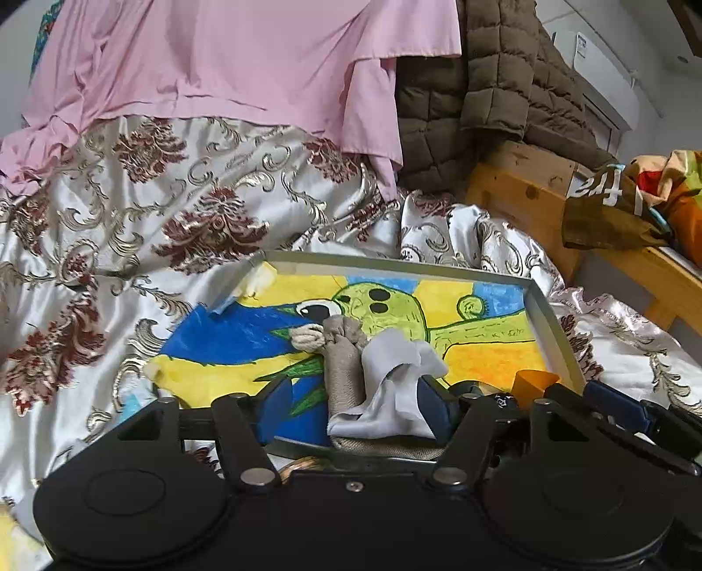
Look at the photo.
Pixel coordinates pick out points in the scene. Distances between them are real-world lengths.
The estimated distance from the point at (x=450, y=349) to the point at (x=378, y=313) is nine centimetres.
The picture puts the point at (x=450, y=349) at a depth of thirty-two centimetres.
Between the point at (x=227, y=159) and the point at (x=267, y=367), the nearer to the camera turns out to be the point at (x=267, y=367).
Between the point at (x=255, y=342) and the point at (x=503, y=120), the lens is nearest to the point at (x=255, y=342).
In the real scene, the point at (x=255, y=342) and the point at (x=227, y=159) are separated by thirty-seven centimetres, point to point.
